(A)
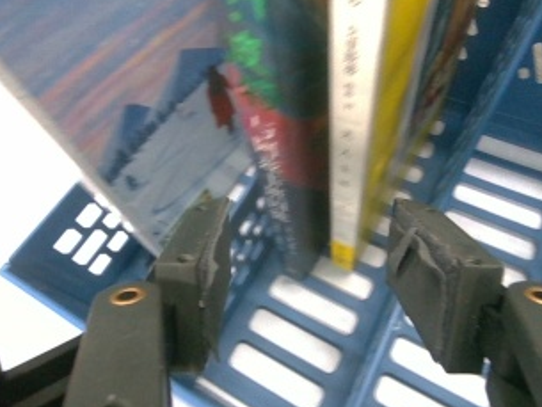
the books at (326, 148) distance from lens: 16 centimetres
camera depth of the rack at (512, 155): 28 centimetres
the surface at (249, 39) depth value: 9 centimetres
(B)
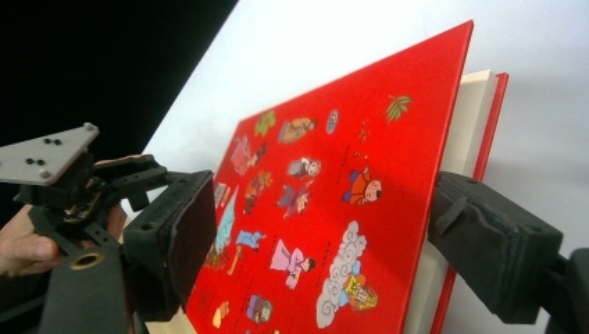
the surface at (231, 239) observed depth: 22 centimetres
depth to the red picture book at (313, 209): 16 centimetres
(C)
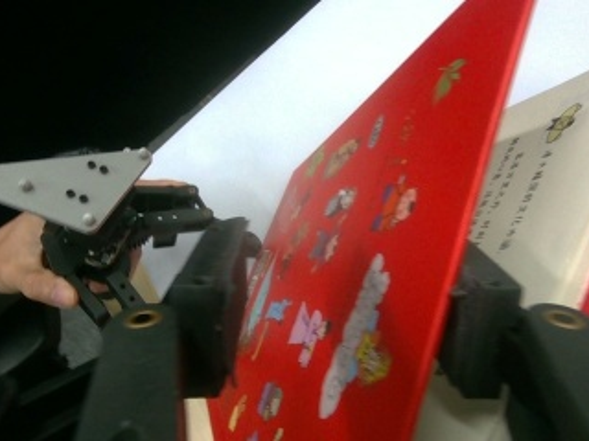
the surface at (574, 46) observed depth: 30 centimetres
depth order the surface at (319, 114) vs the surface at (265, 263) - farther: the surface at (319, 114)
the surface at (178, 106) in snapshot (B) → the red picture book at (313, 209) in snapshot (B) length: 37 centimetres
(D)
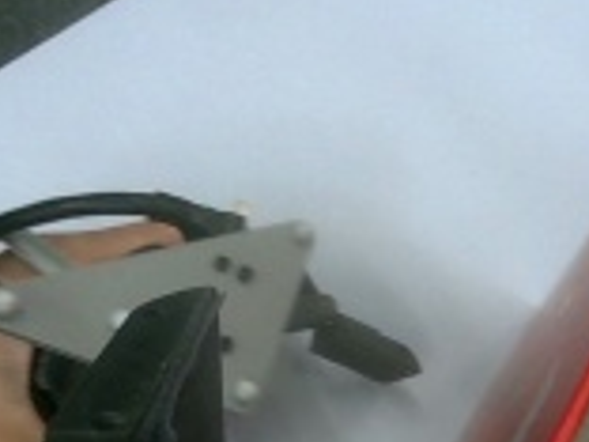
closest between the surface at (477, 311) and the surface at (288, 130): the surface at (477, 311)
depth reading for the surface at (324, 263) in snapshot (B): 13 centimetres
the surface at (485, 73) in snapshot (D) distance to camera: 39 centimetres
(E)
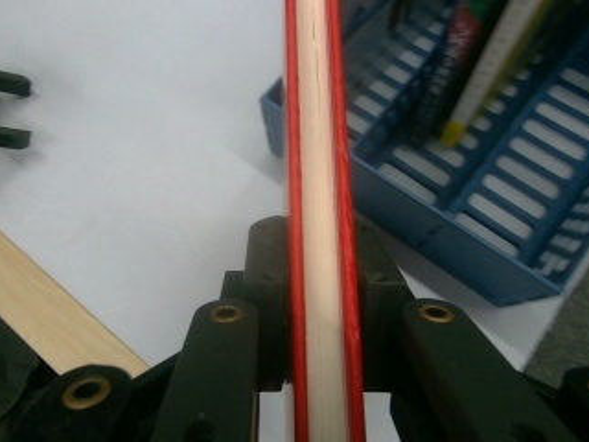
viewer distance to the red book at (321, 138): 9 centimetres
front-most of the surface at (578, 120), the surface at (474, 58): the surface at (474, 58)
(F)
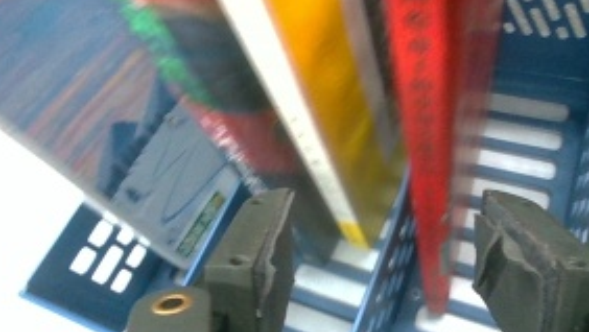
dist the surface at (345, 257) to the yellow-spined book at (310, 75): 16 centimetres
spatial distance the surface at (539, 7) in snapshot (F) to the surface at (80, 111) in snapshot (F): 26 centimetres
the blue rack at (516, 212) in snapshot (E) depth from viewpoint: 37 centimetres
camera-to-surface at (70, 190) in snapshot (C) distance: 21 centimetres
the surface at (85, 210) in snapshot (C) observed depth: 21 centimetres
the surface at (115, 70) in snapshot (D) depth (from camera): 44 centimetres
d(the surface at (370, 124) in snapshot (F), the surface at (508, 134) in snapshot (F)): 13 centimetres
